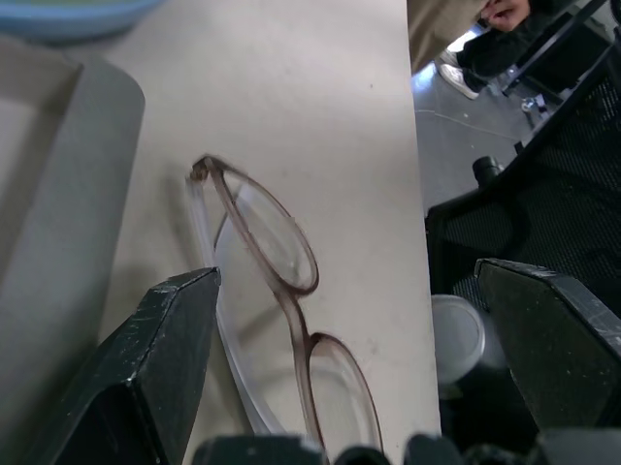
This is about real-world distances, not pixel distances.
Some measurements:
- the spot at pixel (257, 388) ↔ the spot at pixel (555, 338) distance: 3 inches.
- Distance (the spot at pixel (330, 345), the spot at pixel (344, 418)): 1 inch.
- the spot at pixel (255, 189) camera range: 6 inches.
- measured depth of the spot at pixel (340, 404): 5 inches.
